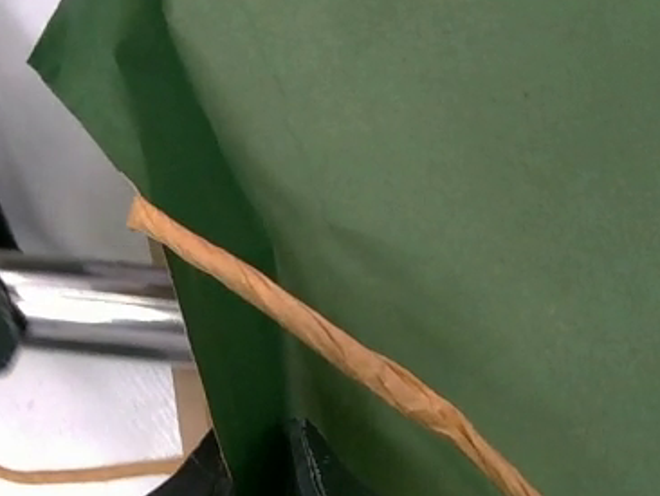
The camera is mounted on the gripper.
[INFO] gripper tip distance to the green paper at (505,116) (mm): 152
